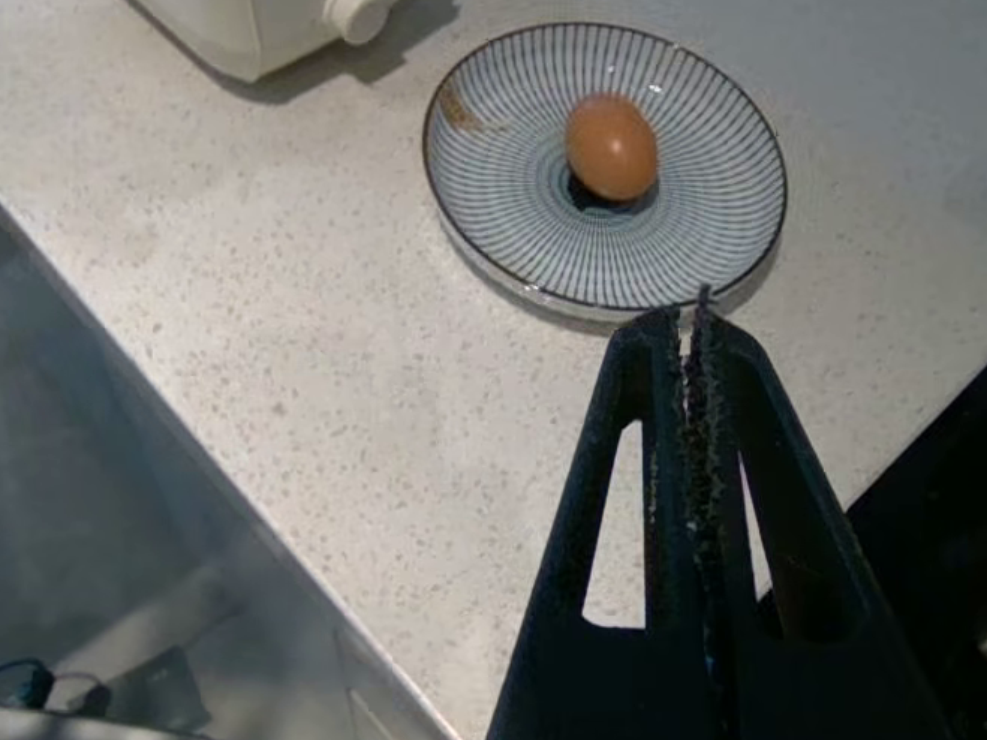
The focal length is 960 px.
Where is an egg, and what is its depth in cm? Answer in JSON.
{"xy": [611, 144], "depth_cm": 45.7}
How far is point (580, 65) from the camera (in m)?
0.524
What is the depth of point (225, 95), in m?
0.486
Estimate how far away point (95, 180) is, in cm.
44.7
